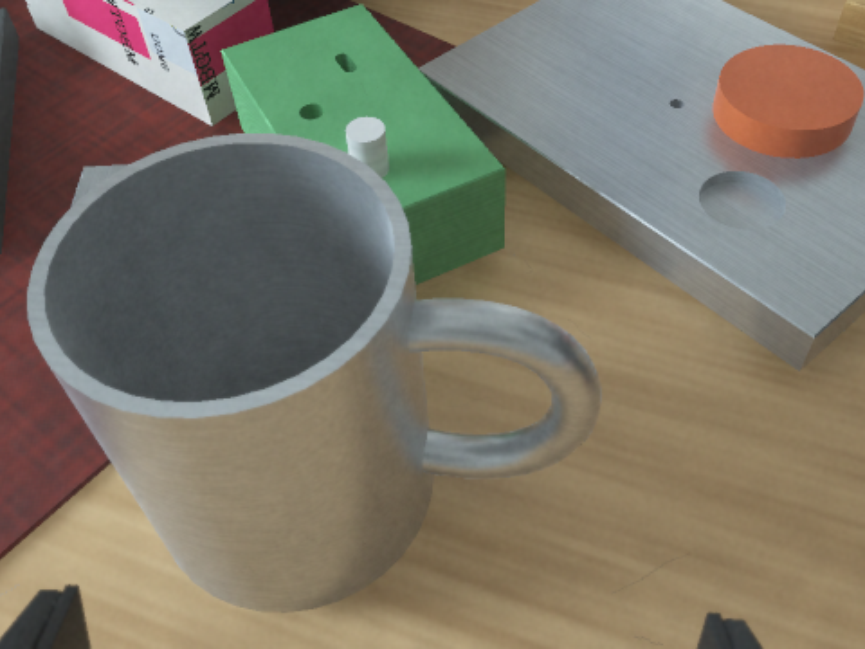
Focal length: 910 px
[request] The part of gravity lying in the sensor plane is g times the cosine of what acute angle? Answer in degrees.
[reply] 51 deg
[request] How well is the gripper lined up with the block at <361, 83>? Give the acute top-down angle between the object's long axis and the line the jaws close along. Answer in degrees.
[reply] 61 deg
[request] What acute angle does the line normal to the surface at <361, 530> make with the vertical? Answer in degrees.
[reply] 90 deg
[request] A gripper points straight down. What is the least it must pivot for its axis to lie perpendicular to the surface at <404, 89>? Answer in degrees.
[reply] 0 deg
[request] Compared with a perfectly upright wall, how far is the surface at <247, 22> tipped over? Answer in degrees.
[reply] 0 deg
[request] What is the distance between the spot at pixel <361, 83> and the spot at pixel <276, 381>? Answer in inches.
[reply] 4 inches
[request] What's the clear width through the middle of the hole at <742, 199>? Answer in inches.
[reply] 1 inch
